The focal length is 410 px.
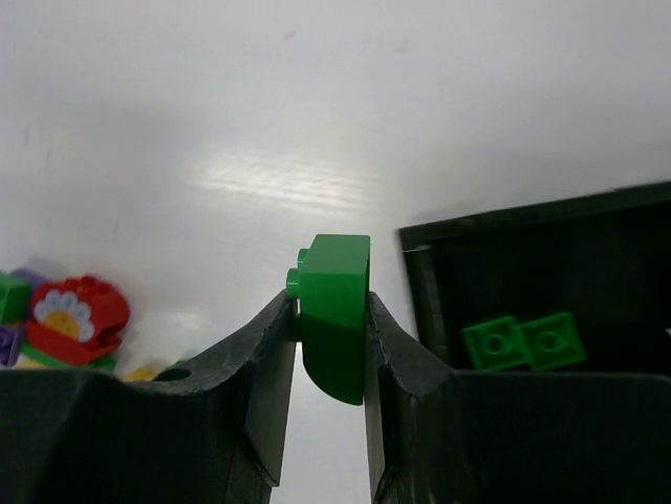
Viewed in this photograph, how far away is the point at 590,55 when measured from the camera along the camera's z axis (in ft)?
0.878

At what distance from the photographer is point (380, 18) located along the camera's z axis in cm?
28.8

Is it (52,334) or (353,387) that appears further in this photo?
(52,334)

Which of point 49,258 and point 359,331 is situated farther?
point 49,258

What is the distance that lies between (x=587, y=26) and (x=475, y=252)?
0.539 ft

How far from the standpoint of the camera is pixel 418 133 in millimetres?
288

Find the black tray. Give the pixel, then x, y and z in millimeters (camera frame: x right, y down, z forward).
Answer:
[503, 226], at (103, -15, 264)

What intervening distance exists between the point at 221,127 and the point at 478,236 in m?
0.206

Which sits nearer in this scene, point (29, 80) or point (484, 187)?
point (484, 187)

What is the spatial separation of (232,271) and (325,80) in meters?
0.159

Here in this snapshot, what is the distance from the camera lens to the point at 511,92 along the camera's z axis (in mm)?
277

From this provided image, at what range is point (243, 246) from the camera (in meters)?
0.315

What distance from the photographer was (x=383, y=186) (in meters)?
0.295

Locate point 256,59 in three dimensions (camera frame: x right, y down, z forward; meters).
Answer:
(-0.065, -0.142, 0.305)

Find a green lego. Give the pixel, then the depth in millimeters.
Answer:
[338,284], 125 millimeters

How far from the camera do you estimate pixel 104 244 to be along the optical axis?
335 mm

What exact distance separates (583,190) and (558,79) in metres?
0.076

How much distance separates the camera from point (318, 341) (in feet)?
0.435

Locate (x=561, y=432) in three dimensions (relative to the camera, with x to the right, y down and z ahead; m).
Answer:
(0.016, 0.014, 0.031)
